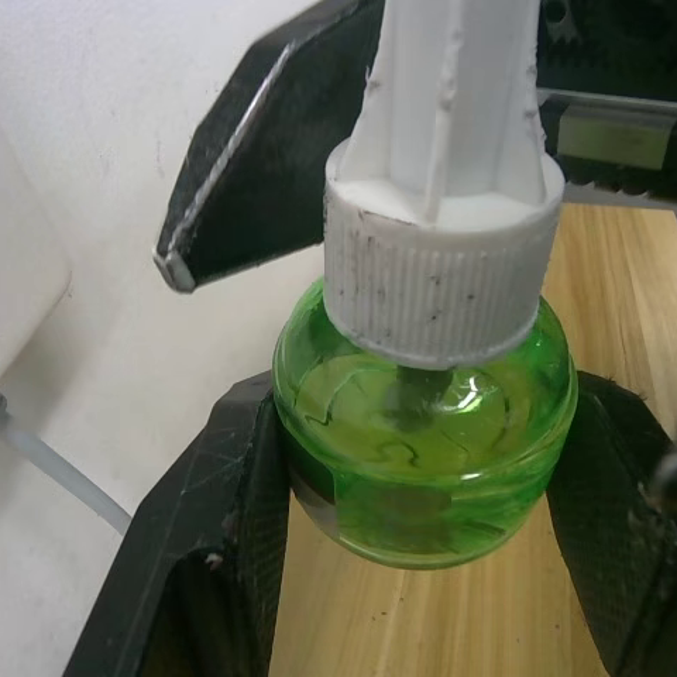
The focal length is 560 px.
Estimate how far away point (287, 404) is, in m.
0.072
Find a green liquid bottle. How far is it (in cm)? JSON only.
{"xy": [419, 466], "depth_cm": 6.5}
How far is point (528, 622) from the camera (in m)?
0.258
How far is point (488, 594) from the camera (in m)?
0.270
